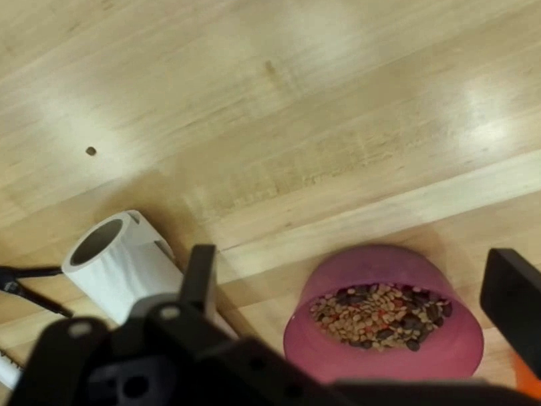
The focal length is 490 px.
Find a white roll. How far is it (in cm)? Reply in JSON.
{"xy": [127, 258], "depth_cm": 28.3}
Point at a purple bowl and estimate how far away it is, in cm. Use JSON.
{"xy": [381, 364], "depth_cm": 34.2}
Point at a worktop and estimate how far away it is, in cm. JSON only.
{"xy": [301, 124], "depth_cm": 26.9}
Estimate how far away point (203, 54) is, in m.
0.252
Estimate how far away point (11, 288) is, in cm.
37.2
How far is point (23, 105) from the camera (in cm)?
28.2
